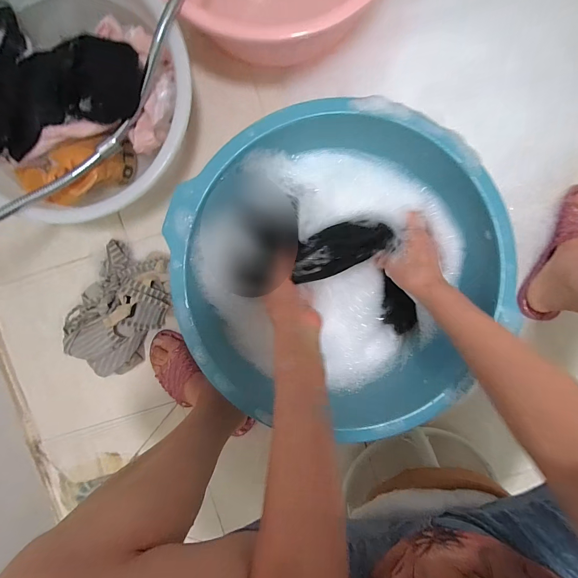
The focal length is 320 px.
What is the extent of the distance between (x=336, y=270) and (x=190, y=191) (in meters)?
0.208

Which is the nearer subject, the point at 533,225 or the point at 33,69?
the point at 33,69

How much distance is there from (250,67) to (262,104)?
56 millimetres

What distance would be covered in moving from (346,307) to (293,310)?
133 millimetres

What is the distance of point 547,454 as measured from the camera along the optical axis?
0.239m

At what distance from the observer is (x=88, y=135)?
0.469 metres

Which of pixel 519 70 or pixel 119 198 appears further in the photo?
pixel 519 70

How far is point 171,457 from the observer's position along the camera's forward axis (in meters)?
0.362

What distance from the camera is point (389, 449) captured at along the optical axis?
1.890ft

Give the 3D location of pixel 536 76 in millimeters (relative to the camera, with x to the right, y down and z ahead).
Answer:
(383, -329, 495)

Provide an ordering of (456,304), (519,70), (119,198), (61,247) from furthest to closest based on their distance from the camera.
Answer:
(61,247), (519,70), (119,198), (456,304)

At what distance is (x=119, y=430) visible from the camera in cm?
59.7

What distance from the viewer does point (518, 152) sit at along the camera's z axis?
518 millimetres

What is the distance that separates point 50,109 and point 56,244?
235 millimetres

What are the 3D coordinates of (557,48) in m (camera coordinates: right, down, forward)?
(0.406, -0.364, 0.484)

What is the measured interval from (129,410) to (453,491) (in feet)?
1.806

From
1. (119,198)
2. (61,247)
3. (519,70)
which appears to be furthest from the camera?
(61,247)

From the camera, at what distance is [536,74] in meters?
0.494

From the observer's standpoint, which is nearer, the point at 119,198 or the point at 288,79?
the point at 119,198

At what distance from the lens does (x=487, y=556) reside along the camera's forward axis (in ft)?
0.925

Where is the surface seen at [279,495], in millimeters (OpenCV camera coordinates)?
(-8, 174, 270)

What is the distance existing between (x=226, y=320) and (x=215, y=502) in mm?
383

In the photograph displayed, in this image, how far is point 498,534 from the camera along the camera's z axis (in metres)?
0.329
